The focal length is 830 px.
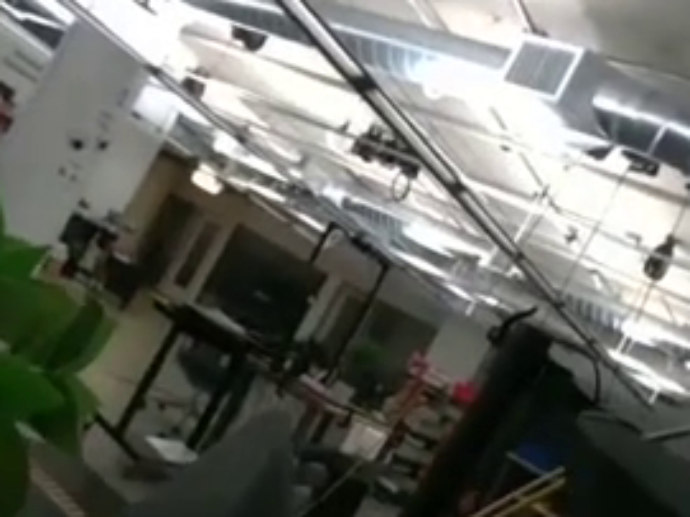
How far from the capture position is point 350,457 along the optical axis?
15.582 ft

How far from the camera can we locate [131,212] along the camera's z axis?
190.09 inches

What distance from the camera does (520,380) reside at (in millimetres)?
953

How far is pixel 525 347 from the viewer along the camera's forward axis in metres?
0.963

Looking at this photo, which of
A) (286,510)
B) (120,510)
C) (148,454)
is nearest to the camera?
(286,510)

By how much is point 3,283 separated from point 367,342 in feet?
15.895

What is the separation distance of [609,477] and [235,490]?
4.1 cm

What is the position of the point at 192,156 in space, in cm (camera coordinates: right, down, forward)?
(-90.2, -59.6, 492.7)

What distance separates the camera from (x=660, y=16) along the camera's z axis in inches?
130.97

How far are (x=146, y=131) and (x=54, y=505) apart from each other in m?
2.299

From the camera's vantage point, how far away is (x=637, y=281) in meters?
4.709

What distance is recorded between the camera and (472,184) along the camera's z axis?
4.847 m

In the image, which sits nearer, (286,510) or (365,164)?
(286,510)

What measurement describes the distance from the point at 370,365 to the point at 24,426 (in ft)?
15.842

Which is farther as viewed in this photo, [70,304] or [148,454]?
[148,454]

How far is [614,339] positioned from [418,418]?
126.7cm

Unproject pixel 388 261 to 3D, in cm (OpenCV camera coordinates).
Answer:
(26.7, 2.1, 510.4)

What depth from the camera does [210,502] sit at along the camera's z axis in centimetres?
7.7

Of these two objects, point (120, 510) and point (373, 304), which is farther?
point (373, 304)

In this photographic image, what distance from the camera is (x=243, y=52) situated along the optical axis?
484.7cm

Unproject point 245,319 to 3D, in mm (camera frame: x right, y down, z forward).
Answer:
(-535, 334, 4453)

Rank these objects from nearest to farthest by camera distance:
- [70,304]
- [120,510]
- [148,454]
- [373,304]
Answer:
1. [70,304]
2. [120,510]
3. [148,454]
4. [373,304]

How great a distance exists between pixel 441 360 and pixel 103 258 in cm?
212.4
